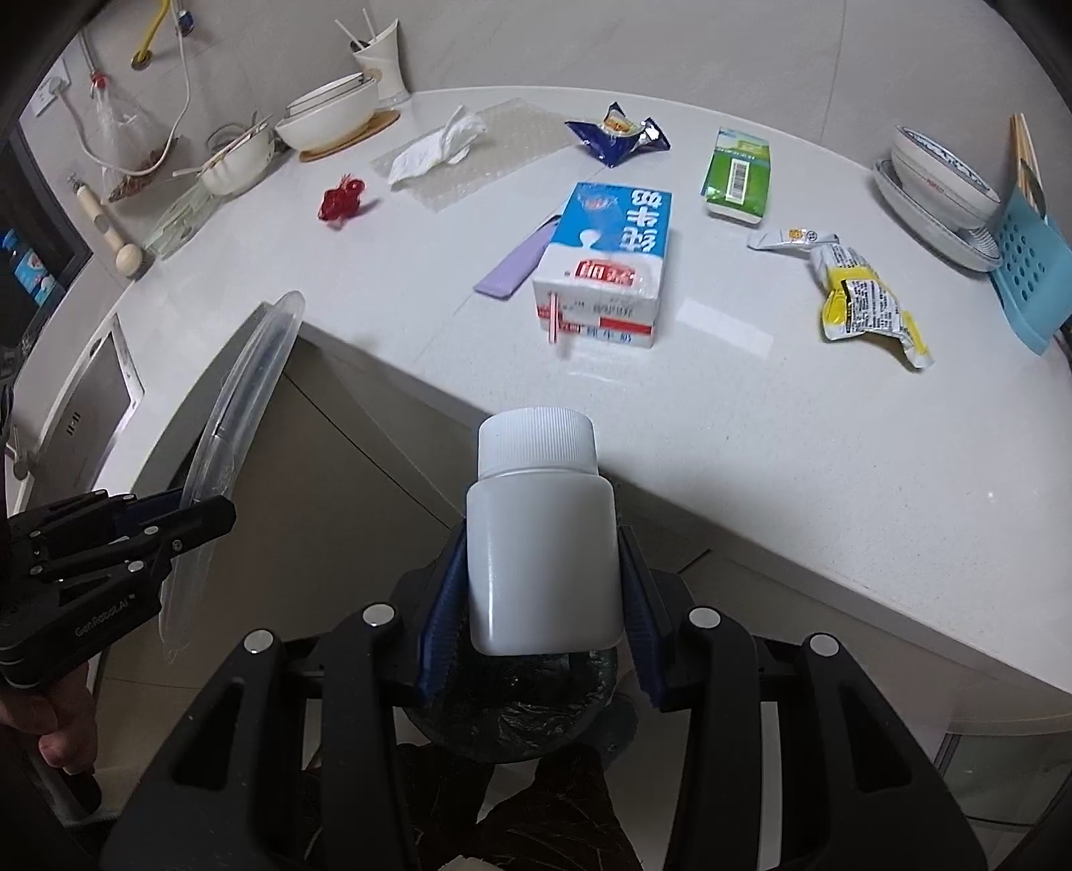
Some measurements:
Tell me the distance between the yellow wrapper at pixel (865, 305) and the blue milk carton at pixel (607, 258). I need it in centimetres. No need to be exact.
The yellow wrapper and the blue milk carton are 17cm apart.

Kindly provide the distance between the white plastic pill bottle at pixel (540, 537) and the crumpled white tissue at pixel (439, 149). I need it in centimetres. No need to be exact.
The distance of the white plastic pill bottle from the crumpled white tissue is about 41cm.

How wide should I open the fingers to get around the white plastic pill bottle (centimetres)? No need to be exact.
The physical width of the white plastic pill bottle comes out to 4cm.

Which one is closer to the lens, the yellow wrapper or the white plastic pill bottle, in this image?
Between the yellow wrapper and the white plastic pill bottle, the one closer to the camera is the white plastic pill bottle.

